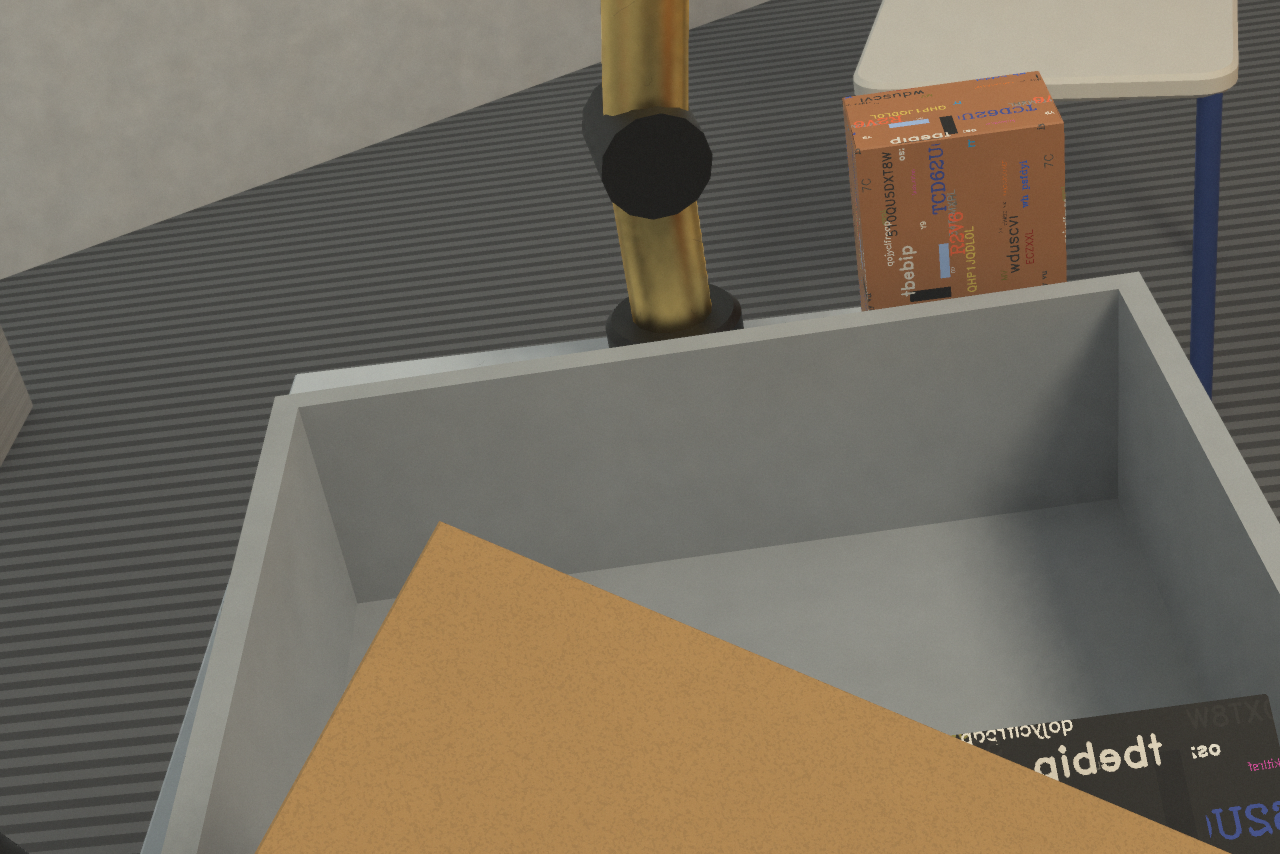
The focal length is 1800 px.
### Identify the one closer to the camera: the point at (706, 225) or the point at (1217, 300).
The point at (1217, 300).

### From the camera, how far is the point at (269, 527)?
Approx. 75 centimetres.

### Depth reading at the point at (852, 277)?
Approx. 267 centimetres.

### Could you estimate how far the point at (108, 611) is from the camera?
Approx. 225 centimetres.

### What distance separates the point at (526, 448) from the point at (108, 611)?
Approx. 156 centimetres.

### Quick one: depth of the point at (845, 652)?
Approx. 80 centimetres.

